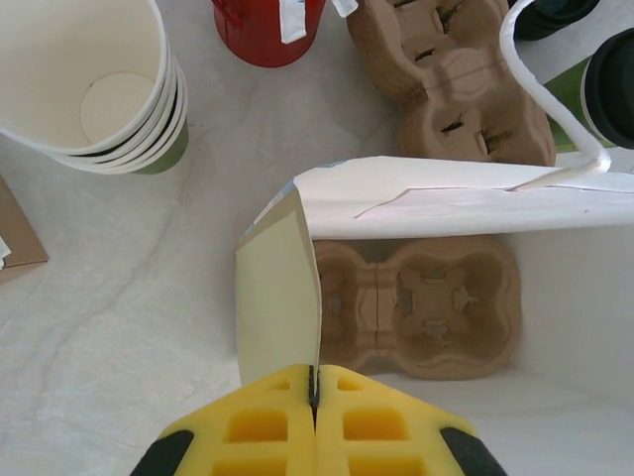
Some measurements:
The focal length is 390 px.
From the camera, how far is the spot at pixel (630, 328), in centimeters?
About 24.9 centimeters

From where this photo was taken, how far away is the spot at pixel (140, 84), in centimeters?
About 26.2 centimeters

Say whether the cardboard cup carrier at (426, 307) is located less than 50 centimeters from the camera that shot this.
Yes

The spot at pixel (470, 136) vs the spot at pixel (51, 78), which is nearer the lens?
The spot at pixel (51, 78)

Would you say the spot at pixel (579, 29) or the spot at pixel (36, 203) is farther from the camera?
The spot at pixel (579, 29)

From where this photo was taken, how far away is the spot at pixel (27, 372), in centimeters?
About 31.9 centimeters

